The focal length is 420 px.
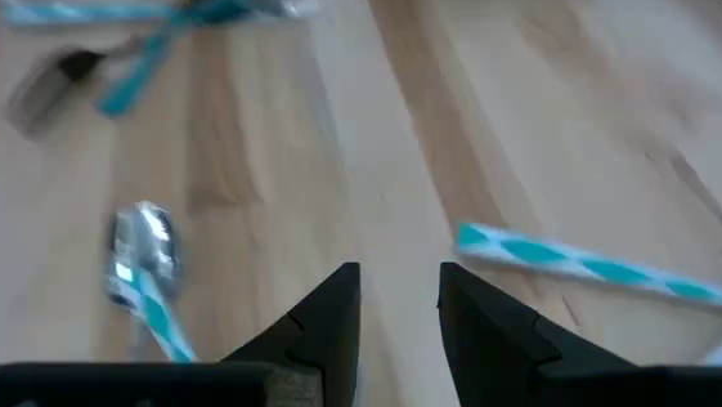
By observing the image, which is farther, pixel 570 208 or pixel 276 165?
pixel 276 165

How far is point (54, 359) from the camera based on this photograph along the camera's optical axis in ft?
0.609

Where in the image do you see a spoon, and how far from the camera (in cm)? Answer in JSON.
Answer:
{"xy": [144, 254], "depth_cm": 19.1}

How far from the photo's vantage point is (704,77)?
0.781ft

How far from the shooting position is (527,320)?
0.073 meters

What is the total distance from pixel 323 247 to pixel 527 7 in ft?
0.710

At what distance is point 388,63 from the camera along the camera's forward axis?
263 millimetres

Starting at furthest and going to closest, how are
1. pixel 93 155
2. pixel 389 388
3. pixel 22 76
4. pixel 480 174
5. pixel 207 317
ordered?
pixel 22 76, pixel 93 155, pixel 480 174, pixel 207 317, pixel 389 388

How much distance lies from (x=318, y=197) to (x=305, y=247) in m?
0.029

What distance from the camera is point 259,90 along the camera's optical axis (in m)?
0.259

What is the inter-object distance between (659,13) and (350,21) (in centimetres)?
20.2

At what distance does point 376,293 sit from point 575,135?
13.9 cm

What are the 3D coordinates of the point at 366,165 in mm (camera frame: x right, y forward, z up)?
(3, 226, 20)

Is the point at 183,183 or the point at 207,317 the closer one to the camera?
the point at 207,317

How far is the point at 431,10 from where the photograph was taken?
11.25 inches

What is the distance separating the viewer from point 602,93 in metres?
0.238

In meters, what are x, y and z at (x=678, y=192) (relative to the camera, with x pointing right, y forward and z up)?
(0.157, 0.203, 0.005)

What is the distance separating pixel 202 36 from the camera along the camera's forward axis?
289 millimetres
